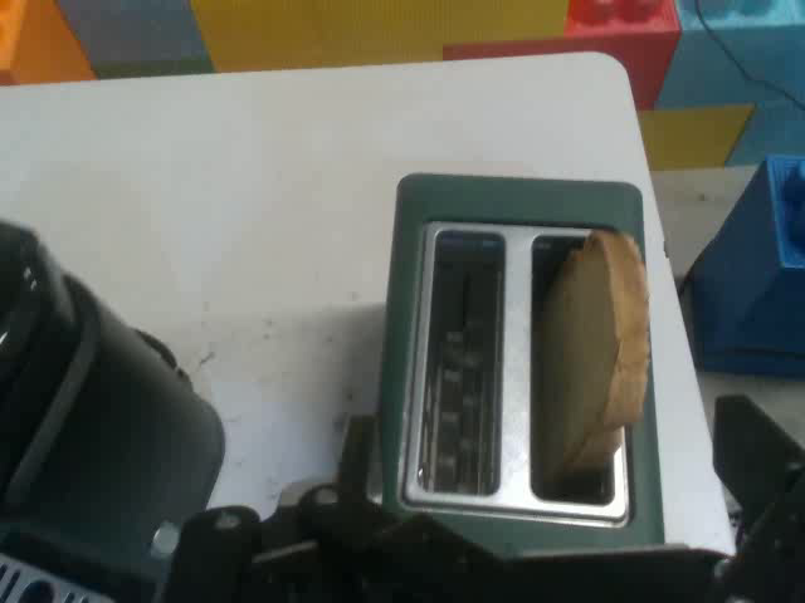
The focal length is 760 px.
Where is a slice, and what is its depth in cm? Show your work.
Pixel: (604, 351)
Endpoints: (592, 472), (596, 231)
Span in the image = sqrt((596 - 592)**2 + (472 - 231)**2) = 241 px
Physical span ~ 10.6 cm
Depth = focal length * physical span / span in the image = 760 * 10.6 / 241 = 33.4 cm
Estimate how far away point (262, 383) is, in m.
0.513
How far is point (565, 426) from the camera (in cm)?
34.1
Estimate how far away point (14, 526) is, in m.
0.309
